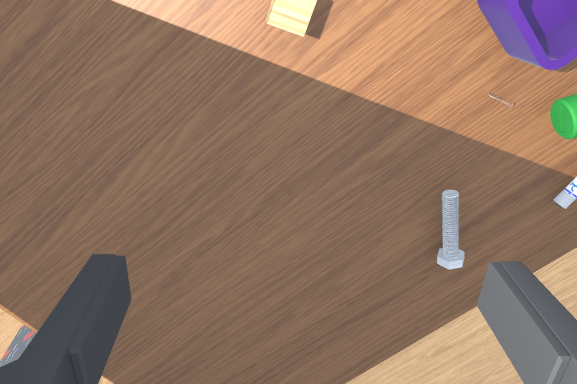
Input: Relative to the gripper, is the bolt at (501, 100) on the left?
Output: no
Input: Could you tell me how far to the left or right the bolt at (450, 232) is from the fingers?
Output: right 178 millimeters
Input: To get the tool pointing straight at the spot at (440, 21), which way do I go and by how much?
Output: right 139 millimeters / up 15 millimeters
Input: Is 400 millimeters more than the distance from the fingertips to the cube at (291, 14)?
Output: yes
